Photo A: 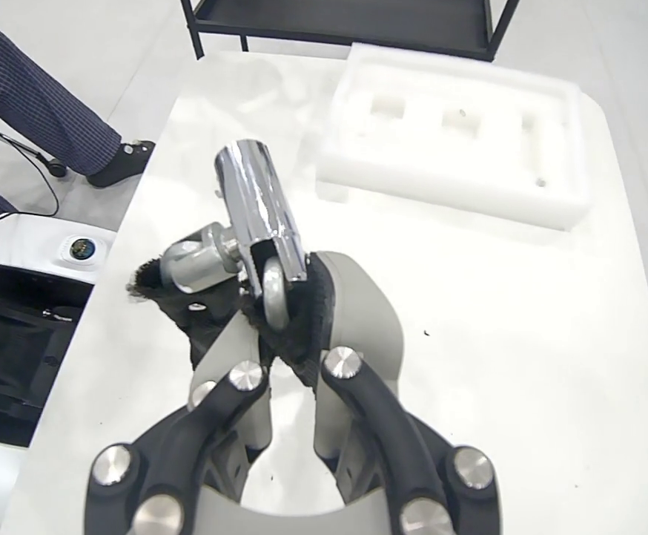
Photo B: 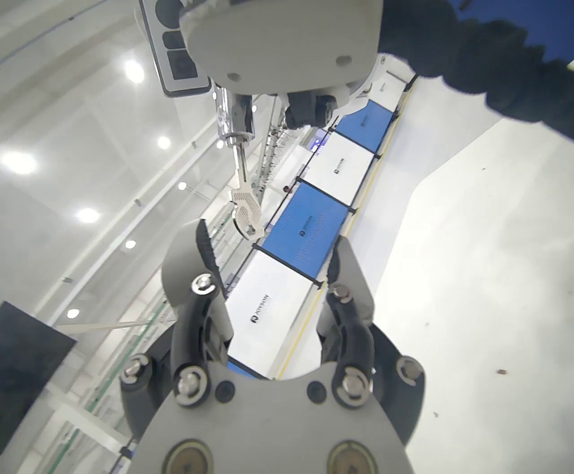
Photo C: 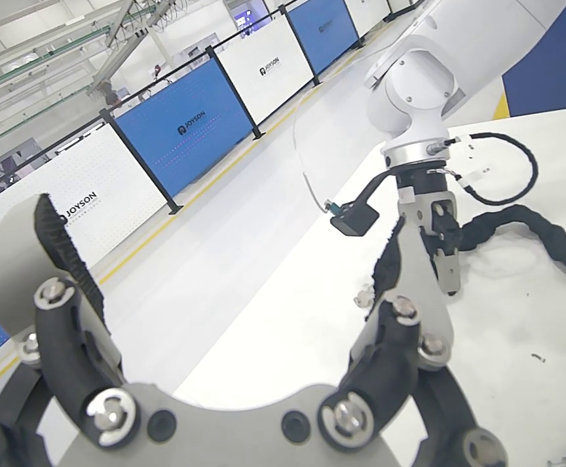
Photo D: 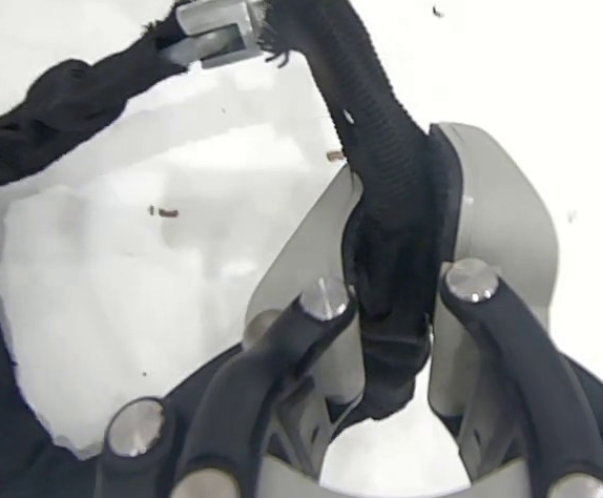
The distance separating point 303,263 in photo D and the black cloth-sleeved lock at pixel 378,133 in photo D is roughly 3.0cm.
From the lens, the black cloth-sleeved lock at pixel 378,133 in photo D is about 10.0cm away.
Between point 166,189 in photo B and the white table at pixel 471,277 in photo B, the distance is 494.7cm.
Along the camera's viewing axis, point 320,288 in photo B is 301.4cm out.
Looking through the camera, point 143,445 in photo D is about 7.9cm away.
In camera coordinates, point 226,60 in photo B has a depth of 6.3cm.
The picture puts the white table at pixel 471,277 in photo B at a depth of 31.3cm.
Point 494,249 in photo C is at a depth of 44.8cm.
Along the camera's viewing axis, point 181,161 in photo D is 23.9cm out.
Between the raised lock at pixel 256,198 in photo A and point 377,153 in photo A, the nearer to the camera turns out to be the raised lock at pixel 256,198 in photo A.
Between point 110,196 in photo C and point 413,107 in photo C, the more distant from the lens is point 110,196 in photo C.
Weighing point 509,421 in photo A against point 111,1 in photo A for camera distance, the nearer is point 509,421 in photo A.
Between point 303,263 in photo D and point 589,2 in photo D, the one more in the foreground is point 303,263 in photo D.
